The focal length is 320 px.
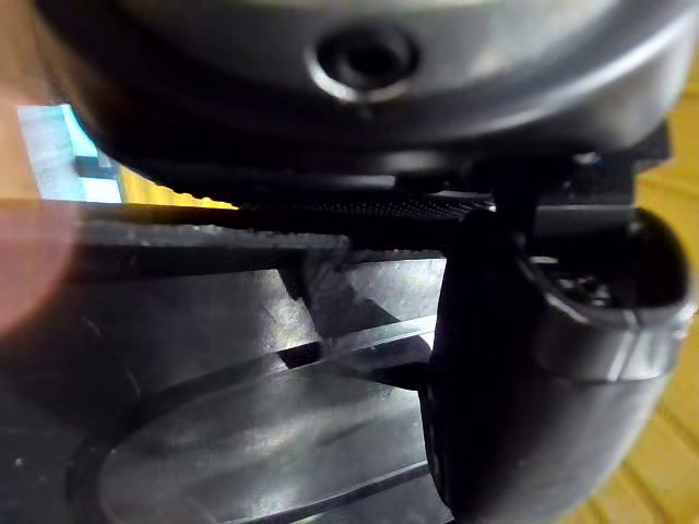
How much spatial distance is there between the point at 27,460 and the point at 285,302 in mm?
72

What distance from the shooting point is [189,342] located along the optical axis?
0.08m

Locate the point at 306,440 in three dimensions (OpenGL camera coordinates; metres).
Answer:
(-0.020, -0.056, -0.114)

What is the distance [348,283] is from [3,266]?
67mm

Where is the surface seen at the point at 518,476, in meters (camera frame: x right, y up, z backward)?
(0.030, -0.038, -0.063)

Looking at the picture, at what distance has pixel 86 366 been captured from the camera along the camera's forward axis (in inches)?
2.94

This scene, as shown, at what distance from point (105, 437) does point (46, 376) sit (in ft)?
0.07

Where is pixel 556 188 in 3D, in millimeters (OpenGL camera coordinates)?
(30, 15, -52)

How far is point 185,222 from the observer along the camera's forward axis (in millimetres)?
64

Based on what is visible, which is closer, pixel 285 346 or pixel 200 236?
pixel 200 236

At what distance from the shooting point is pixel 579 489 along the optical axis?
2.48 inches

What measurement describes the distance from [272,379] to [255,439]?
27 mm

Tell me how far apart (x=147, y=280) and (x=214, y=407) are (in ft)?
0.14

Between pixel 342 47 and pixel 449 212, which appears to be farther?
pixel 449 212

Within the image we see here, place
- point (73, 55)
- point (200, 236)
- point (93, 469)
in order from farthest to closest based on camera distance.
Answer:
point (93, 469) → point (200, 236) → point (73, 55)

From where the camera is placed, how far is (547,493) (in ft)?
0.21

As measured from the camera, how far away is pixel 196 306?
0.07m

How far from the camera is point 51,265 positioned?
63mm

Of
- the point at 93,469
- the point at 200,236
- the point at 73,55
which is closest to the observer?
the point at 73,55

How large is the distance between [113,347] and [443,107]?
3.35 inches

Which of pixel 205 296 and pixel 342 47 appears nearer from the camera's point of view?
pixel 342 47

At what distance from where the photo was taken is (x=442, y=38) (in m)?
0.05

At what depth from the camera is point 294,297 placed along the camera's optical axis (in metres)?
0.08
